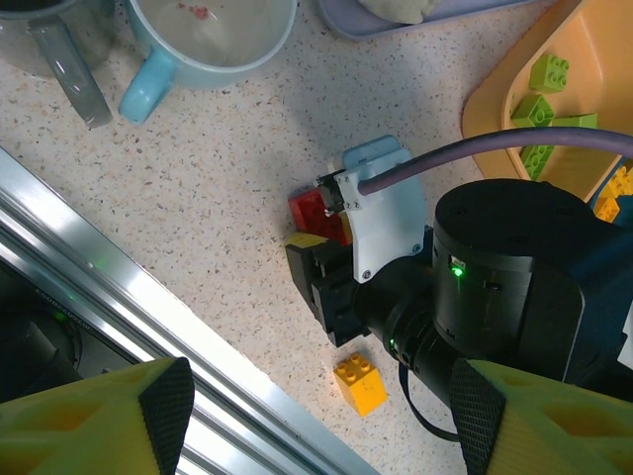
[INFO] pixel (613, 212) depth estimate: 48.9 centimetres
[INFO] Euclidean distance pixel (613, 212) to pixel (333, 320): 44.9 centimetres
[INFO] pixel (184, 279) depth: 29.8 centimetres
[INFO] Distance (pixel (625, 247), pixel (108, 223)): 28.7 centimetres
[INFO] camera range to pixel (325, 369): 36.6 centimetres
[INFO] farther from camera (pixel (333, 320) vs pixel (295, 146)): pixel (295, 146)
